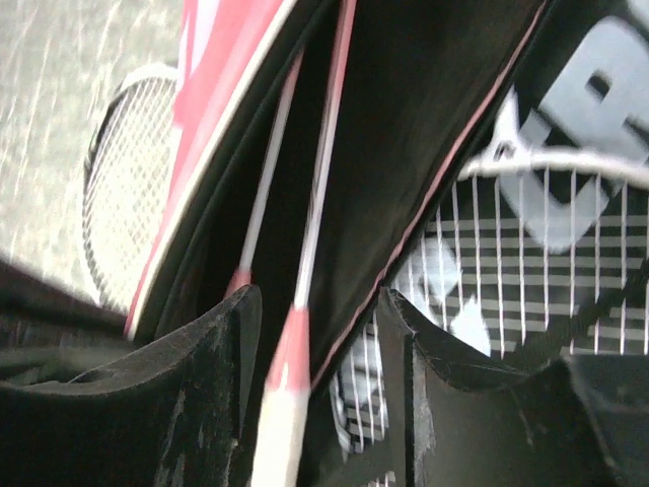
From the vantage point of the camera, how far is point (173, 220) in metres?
0.147

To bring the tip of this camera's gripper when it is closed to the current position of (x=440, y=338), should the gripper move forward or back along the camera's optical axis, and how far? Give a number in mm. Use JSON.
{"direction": "back", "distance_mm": 56}

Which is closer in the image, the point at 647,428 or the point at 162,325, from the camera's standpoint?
the point at 647,428

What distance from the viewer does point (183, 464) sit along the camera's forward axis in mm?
74

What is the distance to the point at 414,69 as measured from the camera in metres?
0.203

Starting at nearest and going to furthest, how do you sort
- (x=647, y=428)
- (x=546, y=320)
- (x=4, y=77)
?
1. (x=647, y=428)
2. (x=546, y=320)
3. (x=4, y=77)

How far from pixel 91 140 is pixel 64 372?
305 millimetres

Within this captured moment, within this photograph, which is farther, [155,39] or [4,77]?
[4,77]

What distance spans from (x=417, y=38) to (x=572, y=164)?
90 millimetres

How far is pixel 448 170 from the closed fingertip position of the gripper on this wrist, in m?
0.087

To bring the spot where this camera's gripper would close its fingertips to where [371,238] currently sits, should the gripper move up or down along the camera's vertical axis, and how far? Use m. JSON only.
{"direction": "up", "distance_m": 0.020}

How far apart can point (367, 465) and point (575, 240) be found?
0.512ft

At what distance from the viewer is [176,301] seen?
0.166 m

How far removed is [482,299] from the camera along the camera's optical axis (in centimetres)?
21.2

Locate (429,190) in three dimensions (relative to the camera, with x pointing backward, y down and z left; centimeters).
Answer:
(-19.8, -2.4, -4.8)

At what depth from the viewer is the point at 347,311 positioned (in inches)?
9.51

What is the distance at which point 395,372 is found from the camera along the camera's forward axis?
9.9 centimetres

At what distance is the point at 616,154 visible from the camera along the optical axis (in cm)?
17.1

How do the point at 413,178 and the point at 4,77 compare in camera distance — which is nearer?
the point at 413,178

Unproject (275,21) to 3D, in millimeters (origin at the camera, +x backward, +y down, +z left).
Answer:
(-122, -62, 14)

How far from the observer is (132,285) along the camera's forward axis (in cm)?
39.3

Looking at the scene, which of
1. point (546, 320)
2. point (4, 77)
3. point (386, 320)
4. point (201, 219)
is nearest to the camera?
point (386, 320)

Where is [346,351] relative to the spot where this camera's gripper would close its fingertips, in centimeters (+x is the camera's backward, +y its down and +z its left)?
(-10.1, 4.3, -1.4)

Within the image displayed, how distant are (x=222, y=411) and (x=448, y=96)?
0.161 meters

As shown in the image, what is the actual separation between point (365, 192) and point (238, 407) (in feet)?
0.449

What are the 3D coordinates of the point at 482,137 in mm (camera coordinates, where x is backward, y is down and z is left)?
(-186, -45, -68)
